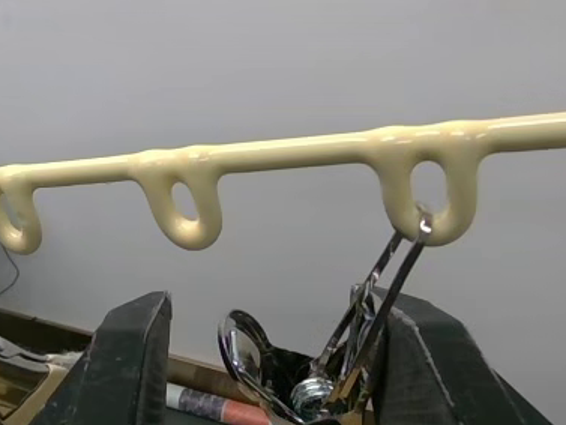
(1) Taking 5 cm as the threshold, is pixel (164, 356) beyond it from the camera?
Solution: yes
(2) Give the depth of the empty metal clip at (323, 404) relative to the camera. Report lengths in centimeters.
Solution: 8.7
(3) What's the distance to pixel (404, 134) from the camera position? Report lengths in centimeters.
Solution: 8.6
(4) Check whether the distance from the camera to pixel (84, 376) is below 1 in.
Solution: no
